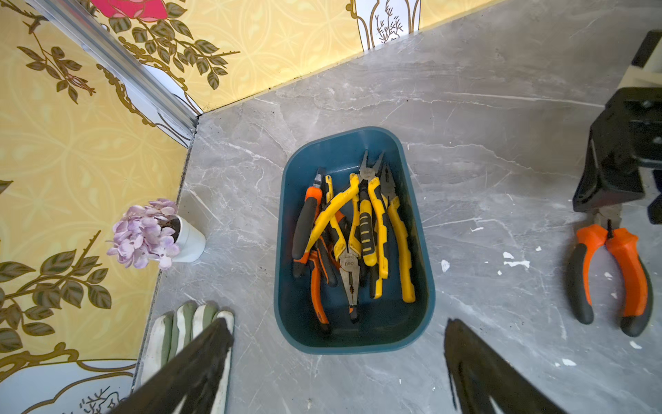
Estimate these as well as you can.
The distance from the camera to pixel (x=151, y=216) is 317mm.
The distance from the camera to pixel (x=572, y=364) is 208mm.
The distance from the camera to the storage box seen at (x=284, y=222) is 294mm.
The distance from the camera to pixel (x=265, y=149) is 454mm.
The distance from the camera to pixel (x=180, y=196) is 478mm.
